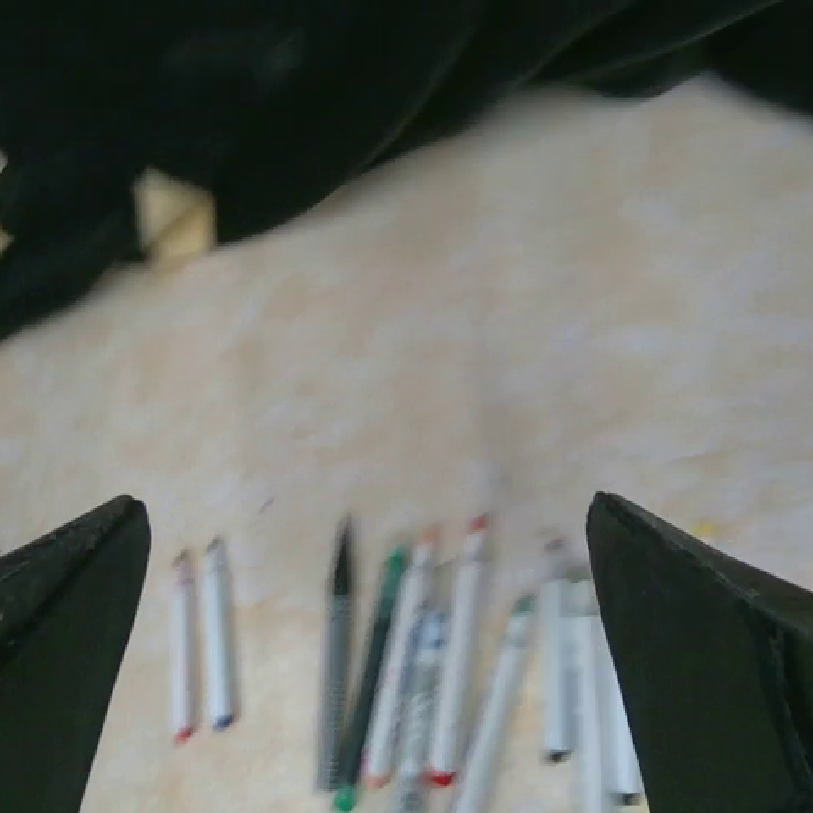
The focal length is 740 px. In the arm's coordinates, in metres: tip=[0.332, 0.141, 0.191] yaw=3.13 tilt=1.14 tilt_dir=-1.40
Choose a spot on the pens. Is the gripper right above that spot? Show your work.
Pens: at (466, 661)
Going straight down, the gripper lands at: (527, 551)
Gap right in the picture ≈ -0.028 m
Gap up in the picture ≈ -0.046 m
Picture right, in the arm's axes = (cos(yaw), sin(yaw)) = (cos(3.13), sin(3.13)) = (-1.000, 0.012)
Picture up, in the arm's axes = (-sin(yaw), cos(yaw)) = (-0.012, -1.000)
Move = gap right * picture right + gap up * picture up = -0.028 * (-1.000, 0.012) + (-0.046) * (-0.012, -1.000) = (0.029, 0.046) m
Target = tip + move = (0.332, 0.141) + (0.029, 0.046) = (0.361, 0.187) m
Length of the move = sqrt(0.029^2 + 0.046^2) = 0.054 m
Lined up (within 0.02 m)? 0.054 >= 0.02, so no
